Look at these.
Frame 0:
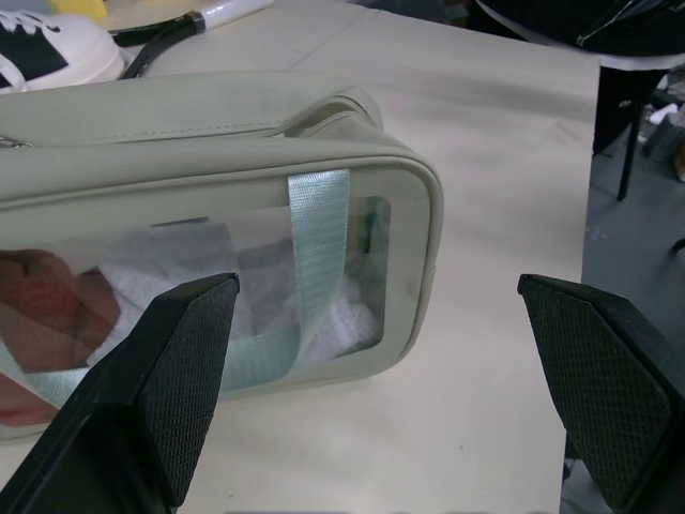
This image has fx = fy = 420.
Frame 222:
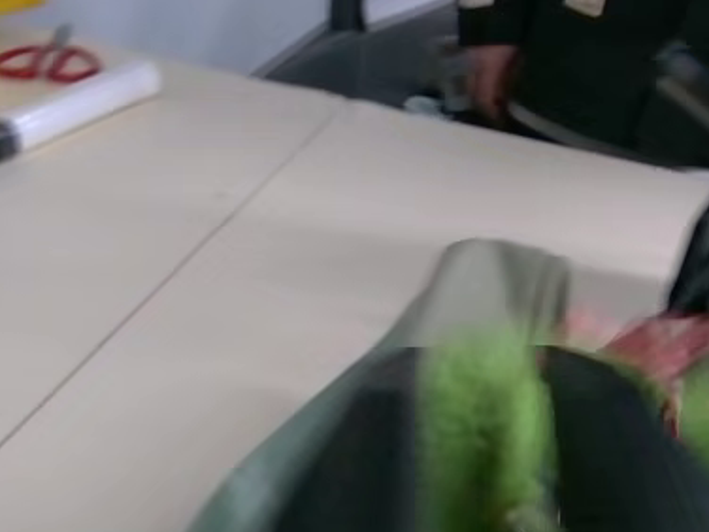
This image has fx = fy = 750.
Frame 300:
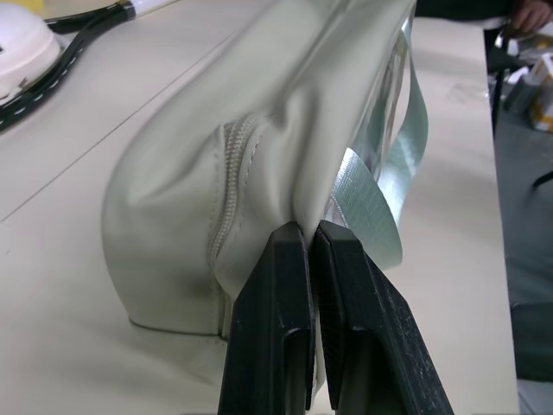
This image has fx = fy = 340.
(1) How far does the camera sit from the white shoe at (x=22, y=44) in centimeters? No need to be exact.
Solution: About 37 cm.
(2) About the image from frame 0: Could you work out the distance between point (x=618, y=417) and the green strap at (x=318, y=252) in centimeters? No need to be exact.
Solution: About 12 cm.
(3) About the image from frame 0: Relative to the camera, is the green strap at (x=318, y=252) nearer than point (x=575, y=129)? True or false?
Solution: True.
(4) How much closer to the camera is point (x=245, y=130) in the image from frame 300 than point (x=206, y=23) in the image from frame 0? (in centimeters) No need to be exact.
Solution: 51 cm.
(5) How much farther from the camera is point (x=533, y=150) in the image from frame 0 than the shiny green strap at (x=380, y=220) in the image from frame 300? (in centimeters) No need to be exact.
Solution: 31 cm.
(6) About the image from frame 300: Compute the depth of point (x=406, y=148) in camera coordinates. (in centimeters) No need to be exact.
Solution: About 21 cm.
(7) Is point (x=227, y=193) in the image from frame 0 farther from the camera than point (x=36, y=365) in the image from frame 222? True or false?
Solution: False.
